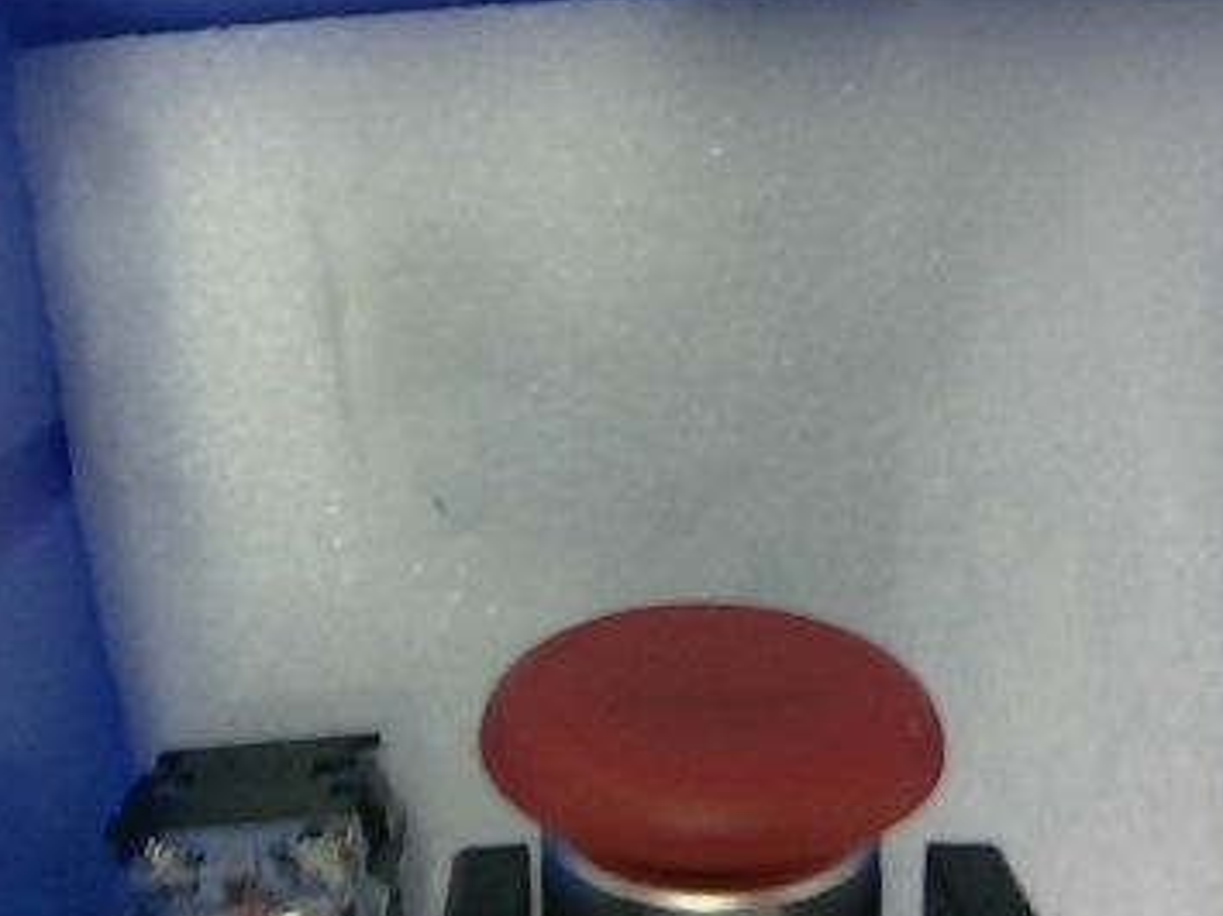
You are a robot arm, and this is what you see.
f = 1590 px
If the red button at pixel [704, 745] is ranked as more distant from the camera than the foam, is that ranking correct or wrong?

wrong

If a depth map placed the red button at pixel [704, 745] at the distance where the foam really is, would the mapped distance for the red button at pixel [704, 745] be too low or too high?

too high

Leave the leftmost of the two items and take the other. Which one gets taken, the foam or the red button at pixel [704, 745]?

the red button

If I put my fingers on the left side of the red button at pixel [704, 745], from the camera's view, are they between the red button at pixel [704, 745] and the foam?

yes

